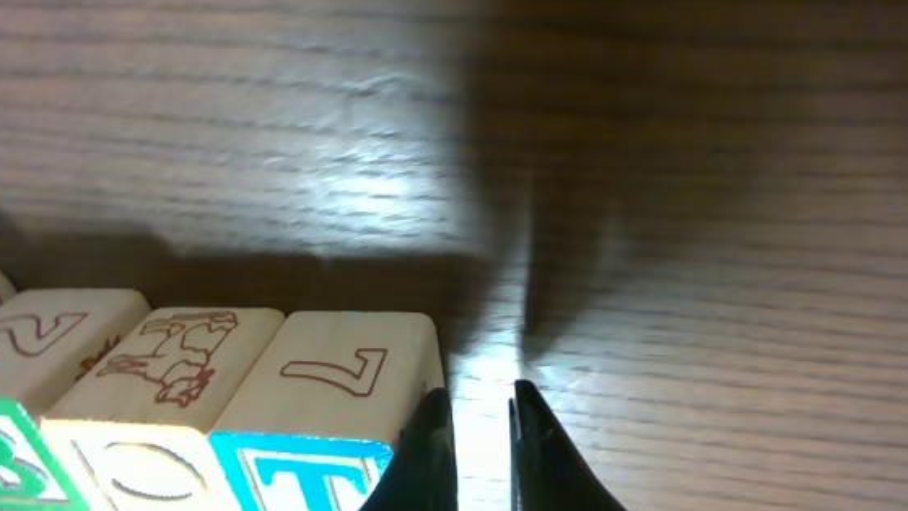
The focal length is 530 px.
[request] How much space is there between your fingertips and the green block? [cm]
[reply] 8.2
